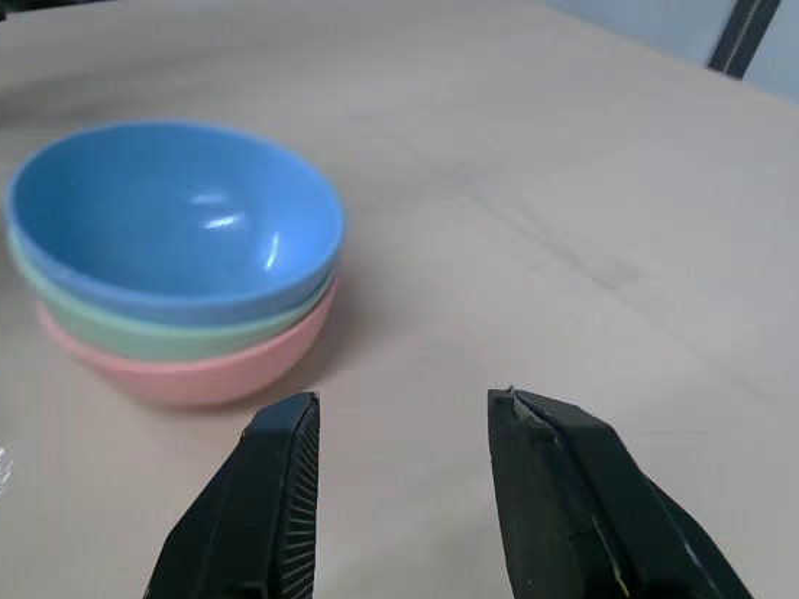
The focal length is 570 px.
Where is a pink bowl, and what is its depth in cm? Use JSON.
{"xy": [223, 379], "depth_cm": 21.8}
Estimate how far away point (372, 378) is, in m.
0.275
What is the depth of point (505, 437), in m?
0.090
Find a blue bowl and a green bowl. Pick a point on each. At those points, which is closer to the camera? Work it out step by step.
Blue bowl: at (236, 227), depth ≈ 28.4 cm
Green bowl: at (133, 339), depth ≈ 20.0 cm
Comparison: 20.0 < 28.4
Closer to the camera: green bowl
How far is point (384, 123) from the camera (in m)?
0.448
